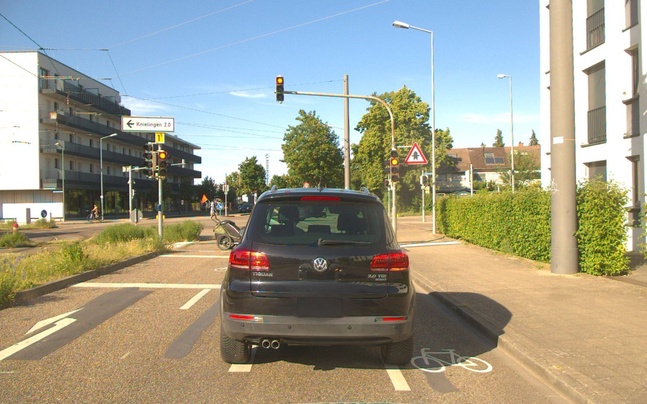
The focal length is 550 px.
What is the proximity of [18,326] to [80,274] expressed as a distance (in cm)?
411

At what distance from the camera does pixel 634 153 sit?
49.0 feet

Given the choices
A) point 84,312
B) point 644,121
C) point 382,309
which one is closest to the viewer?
point 382,309

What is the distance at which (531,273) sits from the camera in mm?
10747

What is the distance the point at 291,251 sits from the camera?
15.1 feet

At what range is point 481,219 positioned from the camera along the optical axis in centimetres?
1717

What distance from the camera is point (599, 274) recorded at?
10.2m

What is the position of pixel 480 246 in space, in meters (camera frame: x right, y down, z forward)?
(4.95, 1.34, 17.31)

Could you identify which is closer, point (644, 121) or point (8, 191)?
point (644, 121)

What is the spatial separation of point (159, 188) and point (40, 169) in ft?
64.7

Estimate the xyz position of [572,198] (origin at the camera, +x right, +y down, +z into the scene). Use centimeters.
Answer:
(484, -7, 1067)

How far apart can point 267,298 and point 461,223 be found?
52.6ft

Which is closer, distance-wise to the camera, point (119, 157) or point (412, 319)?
point (412, 319)

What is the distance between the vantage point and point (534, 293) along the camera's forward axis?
861 cm

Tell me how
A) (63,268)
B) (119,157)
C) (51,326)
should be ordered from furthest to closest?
(119,157) > (63,268) > (51,326)

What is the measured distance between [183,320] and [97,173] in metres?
67.3

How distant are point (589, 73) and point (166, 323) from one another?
15.9 meters

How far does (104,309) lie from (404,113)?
43748mm

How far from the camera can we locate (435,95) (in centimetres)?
2369

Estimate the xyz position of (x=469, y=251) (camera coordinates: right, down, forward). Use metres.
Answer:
(4.20, 1.36, 15.83)

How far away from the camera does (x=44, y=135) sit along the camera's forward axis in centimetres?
5676

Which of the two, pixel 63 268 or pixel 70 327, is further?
pixel 63 268

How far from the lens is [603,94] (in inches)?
663
